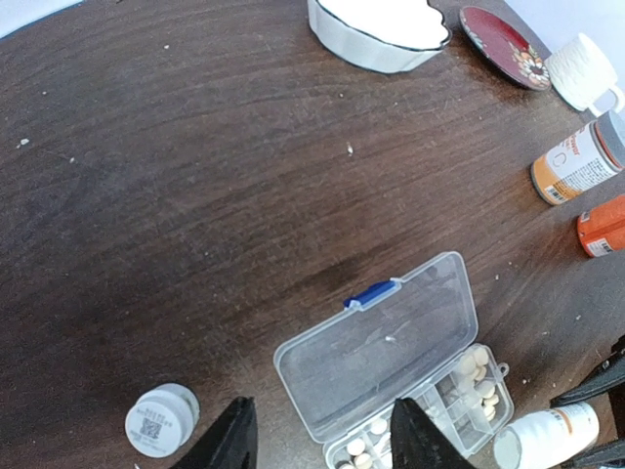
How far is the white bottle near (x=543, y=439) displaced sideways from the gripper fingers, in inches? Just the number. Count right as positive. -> +4
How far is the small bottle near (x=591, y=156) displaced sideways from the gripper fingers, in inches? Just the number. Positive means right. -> +9
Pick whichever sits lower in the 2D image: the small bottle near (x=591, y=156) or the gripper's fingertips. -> the gripper's fingertips
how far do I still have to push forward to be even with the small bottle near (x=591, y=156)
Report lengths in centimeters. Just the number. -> 16
